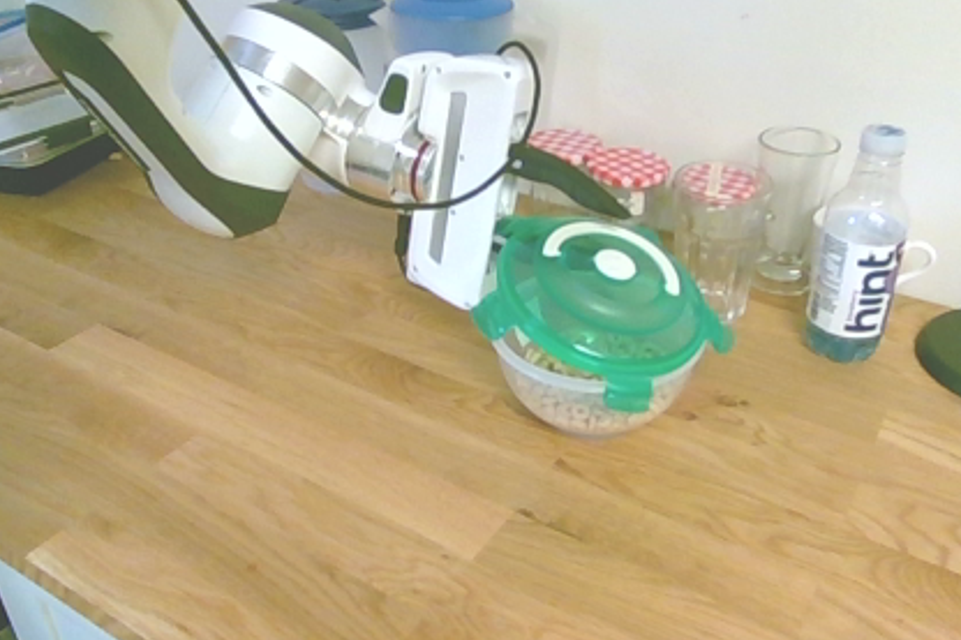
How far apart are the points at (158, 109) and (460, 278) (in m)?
0.27
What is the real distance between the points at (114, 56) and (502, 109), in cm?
27.0
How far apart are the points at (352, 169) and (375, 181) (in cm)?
2.2
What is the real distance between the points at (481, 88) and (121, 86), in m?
0.26
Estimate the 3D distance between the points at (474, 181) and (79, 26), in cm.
30.0
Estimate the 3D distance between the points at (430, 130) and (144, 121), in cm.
22.2
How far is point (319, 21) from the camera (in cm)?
66.3
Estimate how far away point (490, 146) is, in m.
0.68
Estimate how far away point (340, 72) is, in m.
0.67
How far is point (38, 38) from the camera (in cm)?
48.3
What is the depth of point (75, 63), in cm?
48.6
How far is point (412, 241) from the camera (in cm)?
73.9
